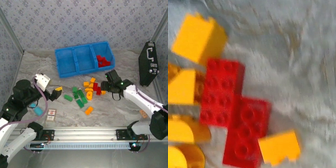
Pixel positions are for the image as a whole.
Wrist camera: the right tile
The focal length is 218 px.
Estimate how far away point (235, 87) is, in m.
0.201
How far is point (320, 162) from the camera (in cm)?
20.0
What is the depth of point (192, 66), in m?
0.231
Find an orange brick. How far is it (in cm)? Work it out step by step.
Pixel: (279, 147)
Edge pixels: (262, 154), (299, 143)
Apparent size = √((299 - 262)² + (154 - 143)²) = 39 px
Actual size ≈ 3.2 cm
Depth = focal length × actual size / apparent size = 218 × 3.2 / 39 = 17.9 cm
